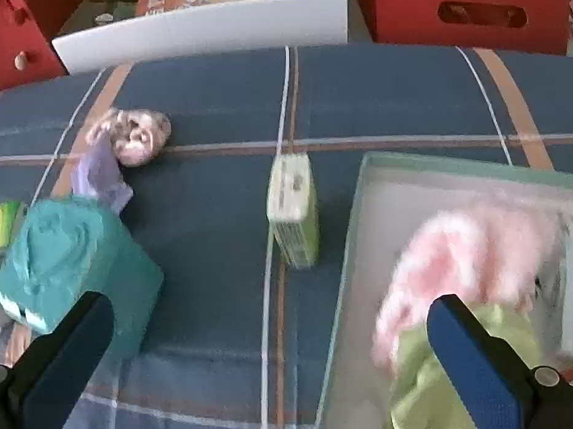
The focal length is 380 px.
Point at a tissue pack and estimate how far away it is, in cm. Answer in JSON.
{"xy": [293, 221], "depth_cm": 20.3}
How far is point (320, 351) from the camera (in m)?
0.215
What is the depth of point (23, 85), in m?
0.462
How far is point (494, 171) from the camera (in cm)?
24.1
